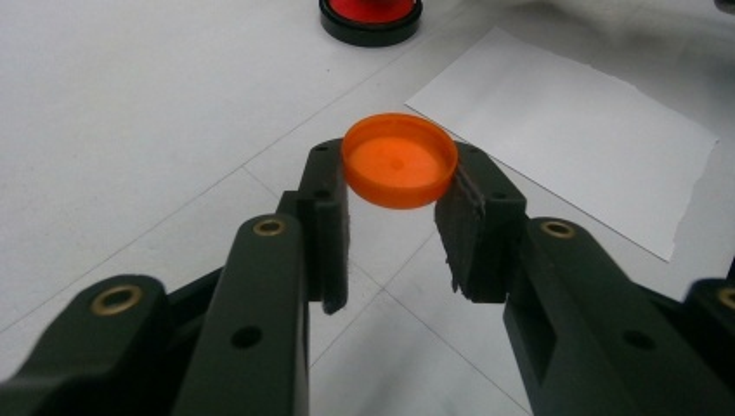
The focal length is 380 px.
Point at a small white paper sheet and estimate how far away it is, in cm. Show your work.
Location: (555, 117)
Endpoints: (459, 59), (689, 197)
Span in the image = sqrt((689 - 459)^2 + (197 - 59)^2) = 268 px
Actual span: about 14.7 cm
Distance = focal length * actual span / span in the image = 380 * 14.7 / 268 = 20.8 cm
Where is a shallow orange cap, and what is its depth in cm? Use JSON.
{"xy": [399, 151], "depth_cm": 10.9}
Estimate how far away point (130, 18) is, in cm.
24.8
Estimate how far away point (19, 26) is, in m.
0.237
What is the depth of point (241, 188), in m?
0.179
